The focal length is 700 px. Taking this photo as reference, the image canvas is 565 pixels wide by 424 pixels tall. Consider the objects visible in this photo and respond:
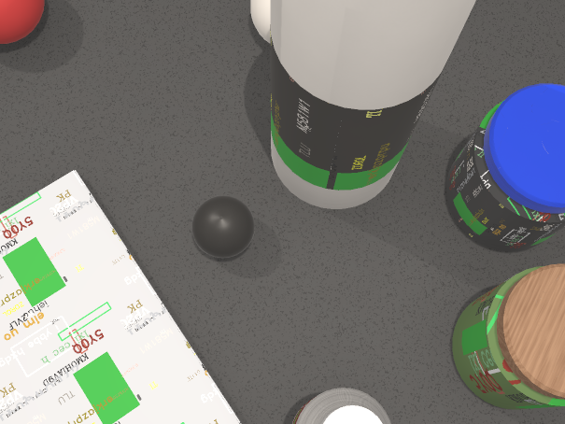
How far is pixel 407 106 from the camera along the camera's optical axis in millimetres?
332

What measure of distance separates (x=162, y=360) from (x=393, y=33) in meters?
0.257

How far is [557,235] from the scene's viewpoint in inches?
18.40

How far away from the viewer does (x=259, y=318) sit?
1.471 feet

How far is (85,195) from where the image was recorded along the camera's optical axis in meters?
0.458

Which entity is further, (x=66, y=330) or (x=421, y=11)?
(x=66, y=330)

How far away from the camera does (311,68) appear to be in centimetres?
30.3

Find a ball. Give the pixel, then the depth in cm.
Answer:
(223, 226), 42.5 cm

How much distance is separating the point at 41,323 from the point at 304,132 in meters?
0.204

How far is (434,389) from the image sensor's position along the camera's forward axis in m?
0.437

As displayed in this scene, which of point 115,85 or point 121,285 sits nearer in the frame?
point 121,285

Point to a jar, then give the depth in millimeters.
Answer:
(544, 339), 346 millimeters

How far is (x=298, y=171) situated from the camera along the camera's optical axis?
1.401 ft

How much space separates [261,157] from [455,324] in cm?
17.0

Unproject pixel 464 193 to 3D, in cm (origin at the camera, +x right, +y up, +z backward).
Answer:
(11.3, 1.1, -43.1)

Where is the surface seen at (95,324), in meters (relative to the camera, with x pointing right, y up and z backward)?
(-0.115, -0.069, -0.434)

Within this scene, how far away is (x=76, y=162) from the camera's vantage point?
47.8 cm

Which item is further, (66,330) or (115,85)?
(115,85)

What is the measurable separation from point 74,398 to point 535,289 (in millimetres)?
272
